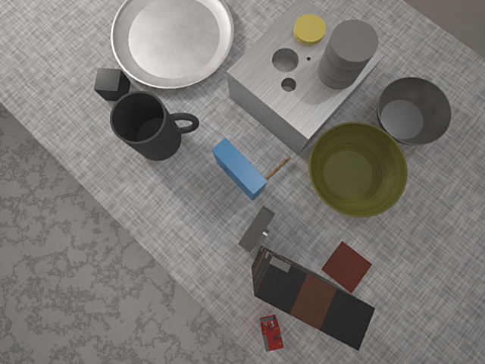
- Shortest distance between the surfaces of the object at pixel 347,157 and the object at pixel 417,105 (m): 0.006 meters
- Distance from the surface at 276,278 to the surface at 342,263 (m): 0.224 meters
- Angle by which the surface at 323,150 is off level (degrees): 50 deg
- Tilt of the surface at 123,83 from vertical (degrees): 0 deg
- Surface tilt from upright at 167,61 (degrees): 90 deg
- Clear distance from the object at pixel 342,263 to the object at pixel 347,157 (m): 0.047 meters
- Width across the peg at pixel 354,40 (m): 0.054 meters
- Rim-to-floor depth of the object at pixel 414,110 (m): 0.034 meters
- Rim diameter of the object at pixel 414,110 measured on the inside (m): 0.105 meters
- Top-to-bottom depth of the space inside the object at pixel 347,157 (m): 0.038 meters
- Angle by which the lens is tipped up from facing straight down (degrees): 10 deg
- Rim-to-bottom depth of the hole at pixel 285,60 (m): 0.023 meters
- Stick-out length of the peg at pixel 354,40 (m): 0.063 meters
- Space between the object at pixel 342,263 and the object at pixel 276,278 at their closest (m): 0.009 meters
